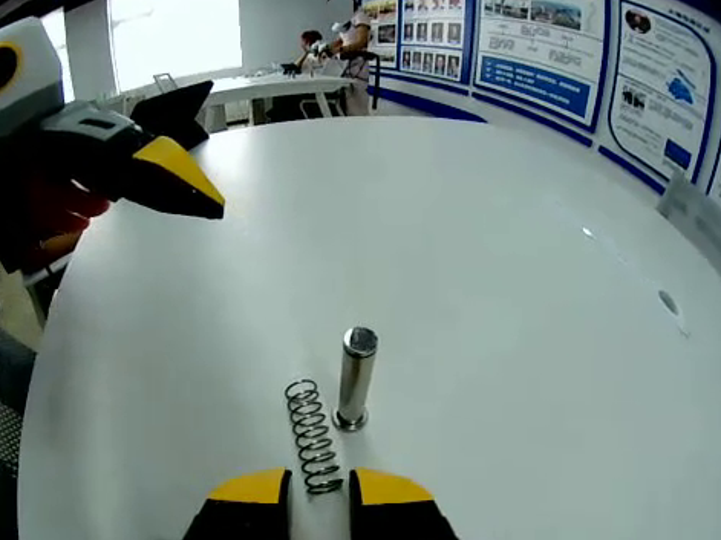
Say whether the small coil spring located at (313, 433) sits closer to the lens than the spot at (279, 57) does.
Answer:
yes
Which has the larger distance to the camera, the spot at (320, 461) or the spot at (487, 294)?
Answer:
spot at (487, 294)
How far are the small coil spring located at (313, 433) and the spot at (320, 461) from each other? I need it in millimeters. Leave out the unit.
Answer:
14
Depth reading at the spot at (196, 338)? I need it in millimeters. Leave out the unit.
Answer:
166
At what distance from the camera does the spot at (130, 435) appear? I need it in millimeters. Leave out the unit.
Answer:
112
